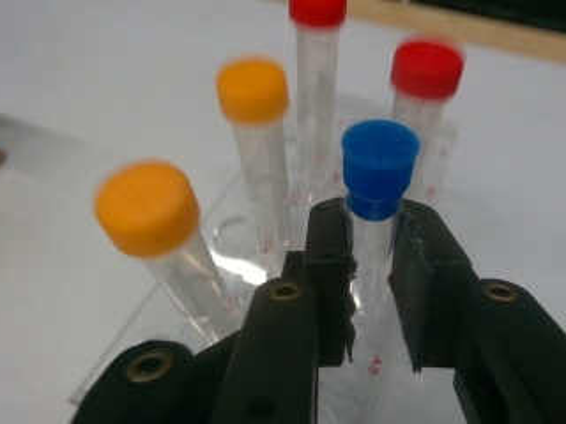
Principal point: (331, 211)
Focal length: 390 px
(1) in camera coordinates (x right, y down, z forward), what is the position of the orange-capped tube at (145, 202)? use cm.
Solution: (-4.0, -0.2, 8.2)
